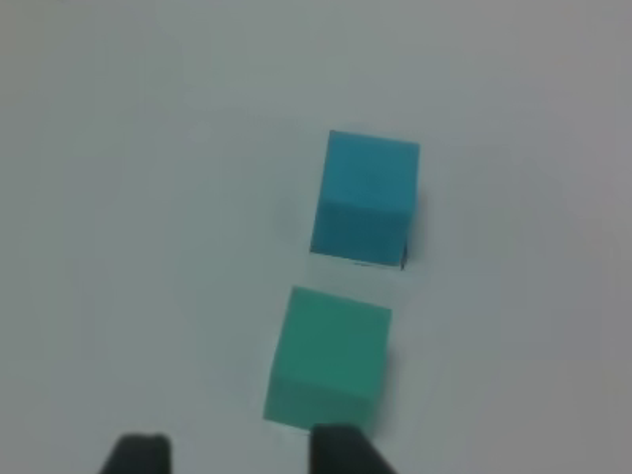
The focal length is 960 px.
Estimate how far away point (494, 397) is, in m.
0.376
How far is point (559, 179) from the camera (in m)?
0.448
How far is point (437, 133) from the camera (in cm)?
46.3
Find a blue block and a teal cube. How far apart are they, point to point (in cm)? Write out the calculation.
Blue block: at (366, 205), depth ≈ 38.8 cm
Teal cube: at (328, 374), depth ≈ 34.4 cm
Difference in the image plane ≈ 6.5 cm
Depth difference = 38.8 - 34.4 = 4.4 cm
Distance = √(difference in the image plane² + depth difference²) = √(6.5² + 4.4²) = 7.8 cm
